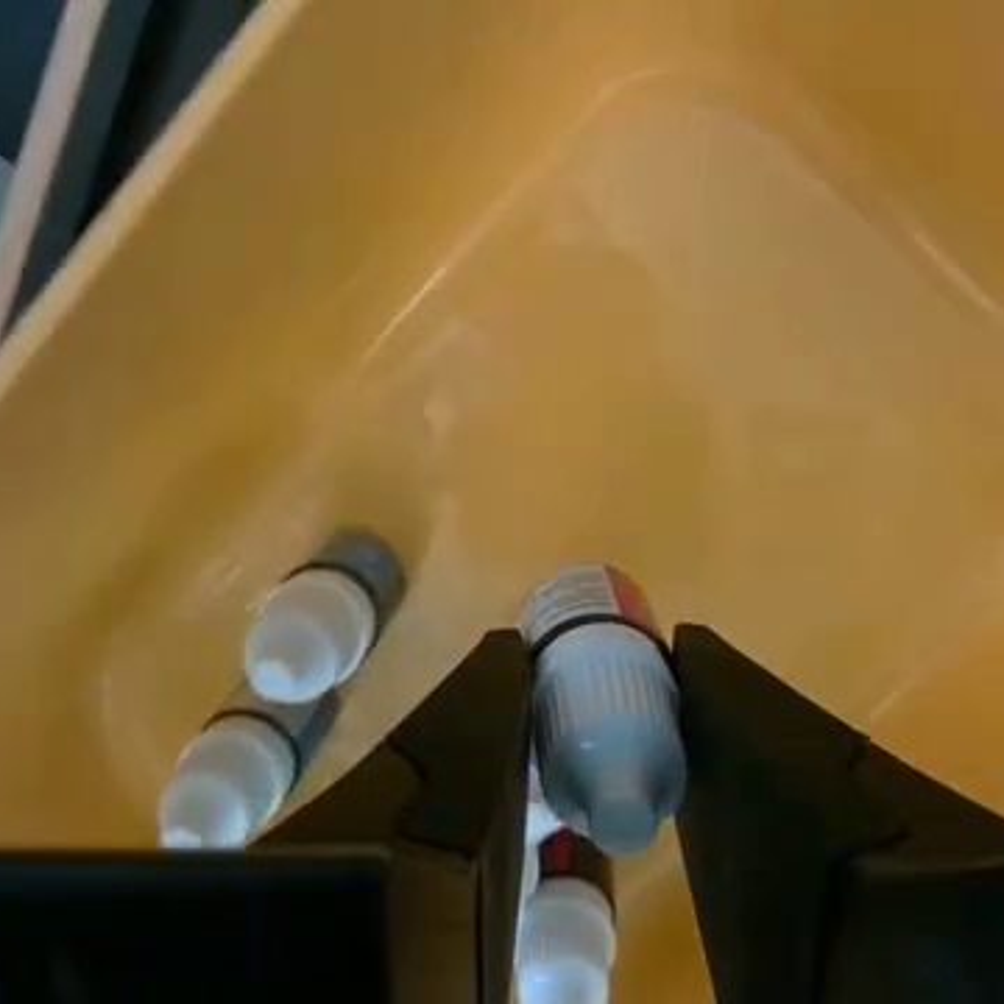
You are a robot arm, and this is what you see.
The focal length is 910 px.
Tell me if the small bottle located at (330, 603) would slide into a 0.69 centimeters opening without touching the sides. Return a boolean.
False
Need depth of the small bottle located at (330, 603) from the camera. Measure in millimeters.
140
